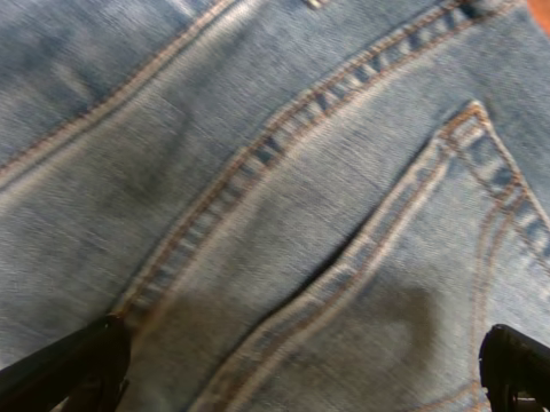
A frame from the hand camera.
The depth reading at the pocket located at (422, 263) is 14.0 cm.
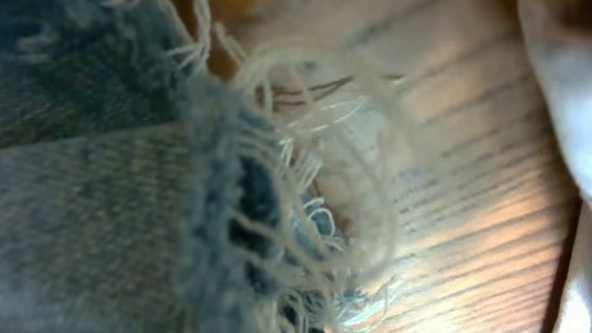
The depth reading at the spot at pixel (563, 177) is 8.6 cm.
